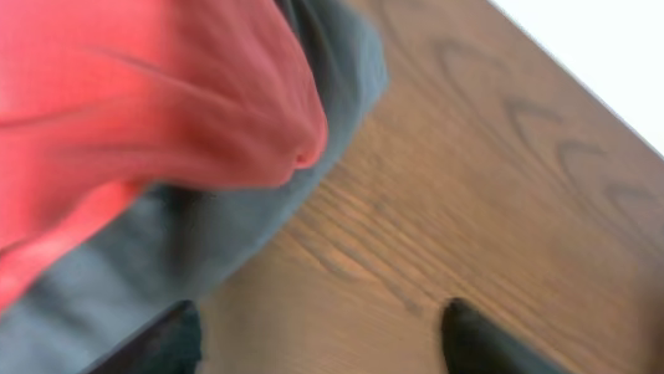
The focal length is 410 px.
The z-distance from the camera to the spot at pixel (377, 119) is 37 cm.
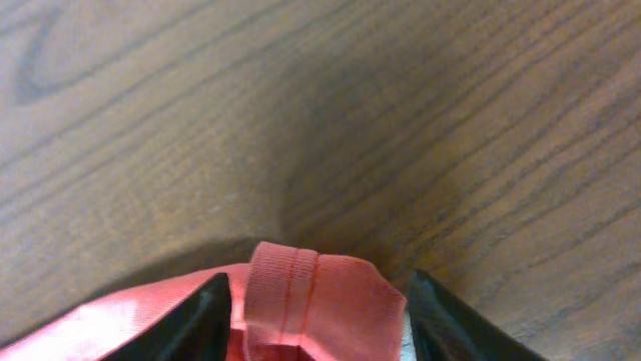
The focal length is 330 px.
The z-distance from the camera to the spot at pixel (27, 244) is 17 cm.
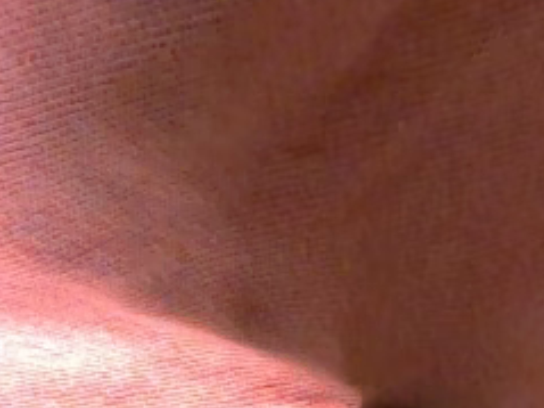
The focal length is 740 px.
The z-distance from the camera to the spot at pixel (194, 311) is 9 cm.
